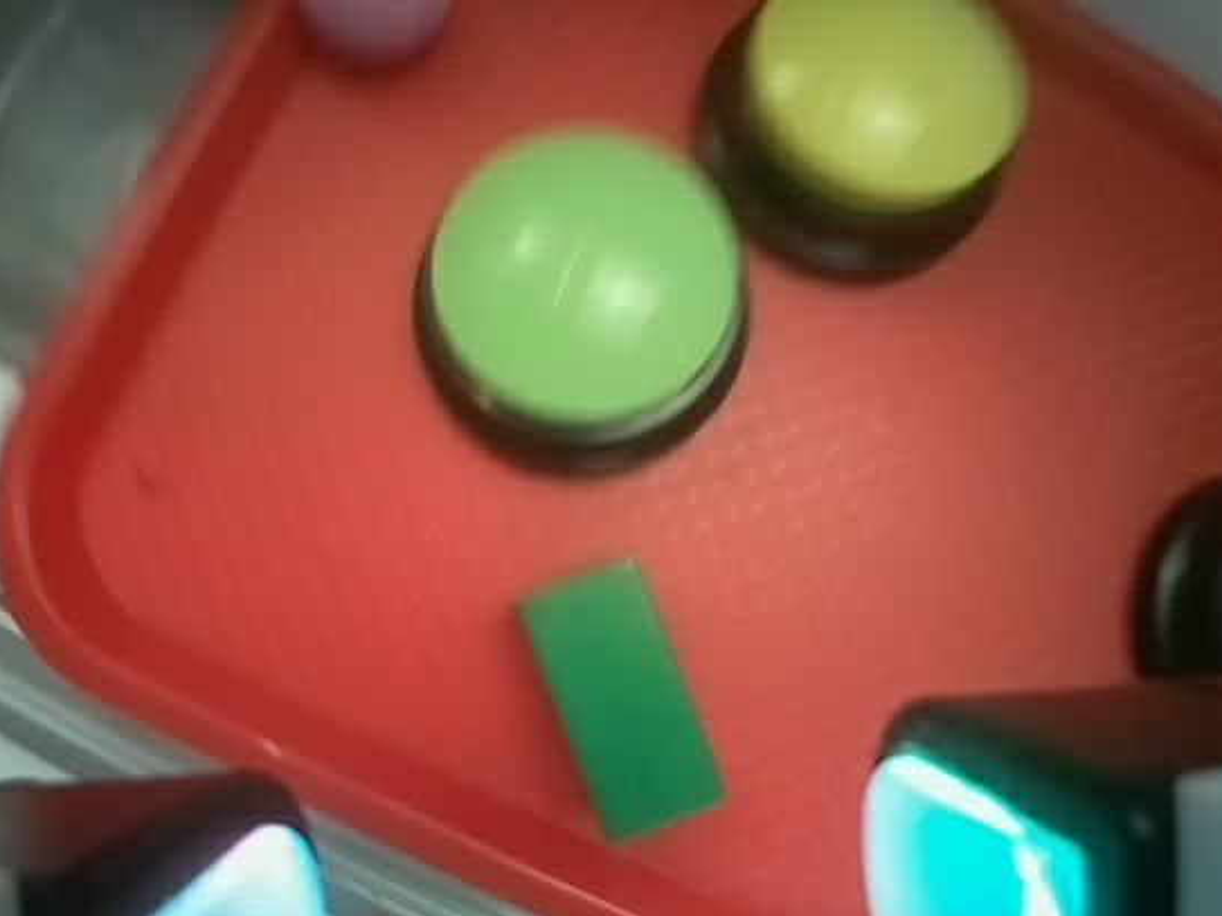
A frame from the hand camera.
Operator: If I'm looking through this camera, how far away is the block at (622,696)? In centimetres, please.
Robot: Approximately 16.4 cm.
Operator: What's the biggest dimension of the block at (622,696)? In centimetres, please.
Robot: around 5.8 cm
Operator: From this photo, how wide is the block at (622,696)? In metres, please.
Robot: I'd say 0.028 m.
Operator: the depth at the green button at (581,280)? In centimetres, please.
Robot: Roughly 16.4 cm.
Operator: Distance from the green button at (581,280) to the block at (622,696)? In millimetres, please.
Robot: They're about 93 mm apart.
